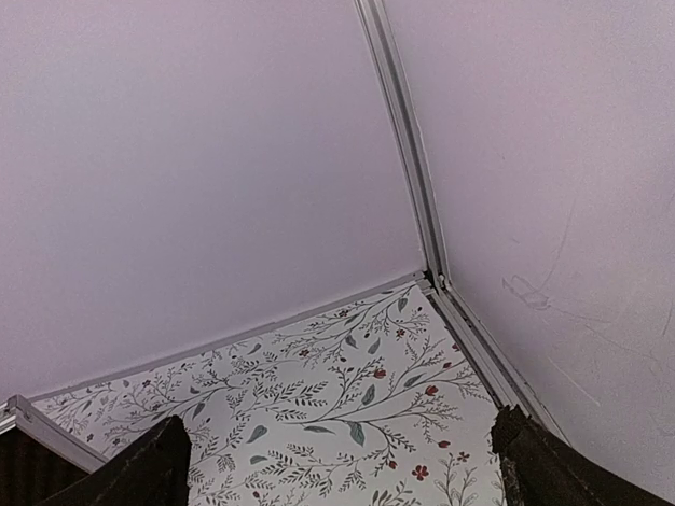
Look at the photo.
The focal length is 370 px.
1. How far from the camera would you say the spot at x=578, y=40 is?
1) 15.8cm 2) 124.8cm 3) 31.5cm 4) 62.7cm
1
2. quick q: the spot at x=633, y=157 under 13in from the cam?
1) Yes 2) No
1
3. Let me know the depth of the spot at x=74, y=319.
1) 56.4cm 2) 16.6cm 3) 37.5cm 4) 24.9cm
1
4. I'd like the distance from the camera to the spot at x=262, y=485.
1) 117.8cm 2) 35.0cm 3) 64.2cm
2
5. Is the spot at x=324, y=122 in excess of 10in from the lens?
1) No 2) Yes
2
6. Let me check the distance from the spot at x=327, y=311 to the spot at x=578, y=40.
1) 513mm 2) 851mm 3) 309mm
1
